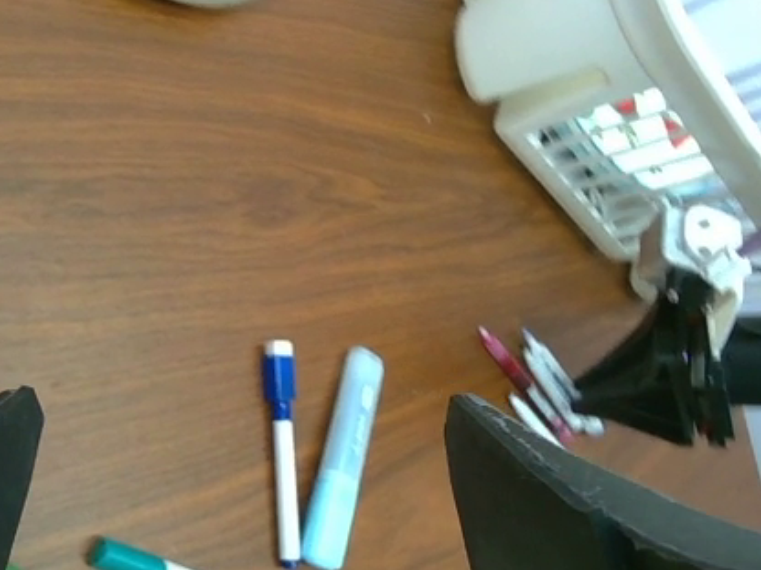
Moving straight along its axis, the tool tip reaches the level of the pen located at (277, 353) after 5 inches.
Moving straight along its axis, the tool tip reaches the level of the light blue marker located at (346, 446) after 4 inches.
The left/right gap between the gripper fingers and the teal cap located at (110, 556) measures 2 inches to the left.
